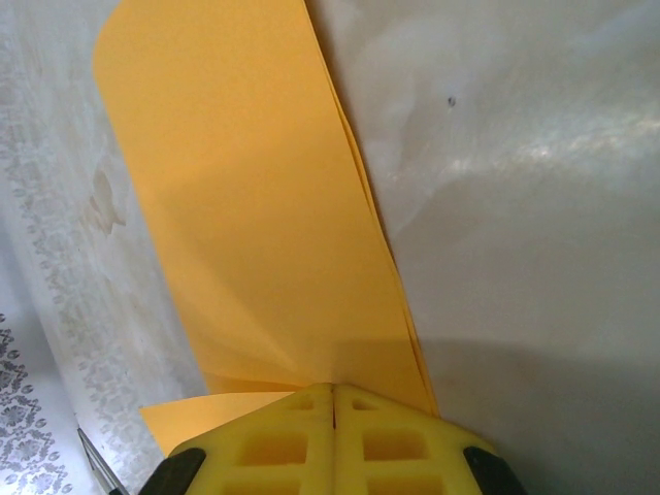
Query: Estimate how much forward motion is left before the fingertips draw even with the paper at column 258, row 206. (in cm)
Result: Something like 2.0 cm.
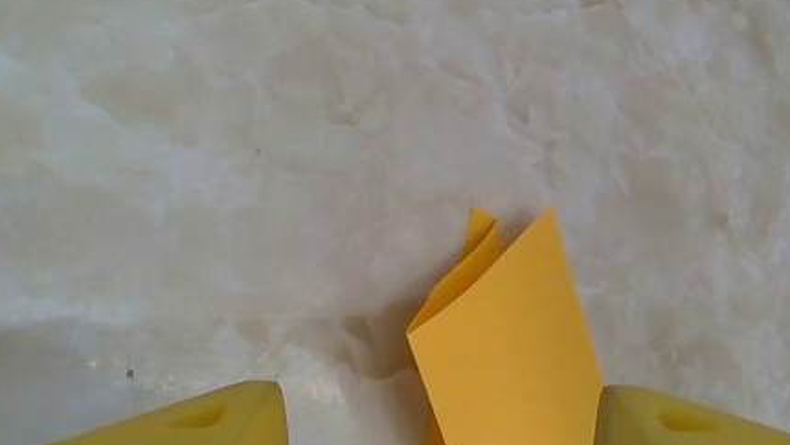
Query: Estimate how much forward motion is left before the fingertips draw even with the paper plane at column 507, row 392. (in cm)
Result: Something like 12.4 cm.
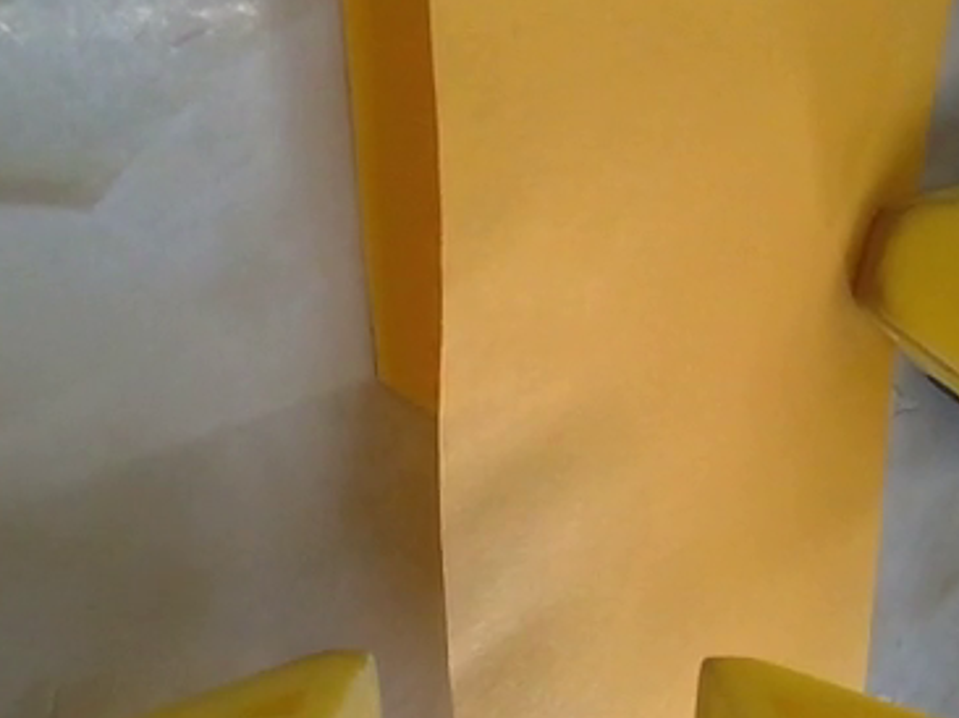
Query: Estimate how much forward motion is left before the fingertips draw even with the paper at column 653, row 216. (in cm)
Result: Something like 3.8 cm.
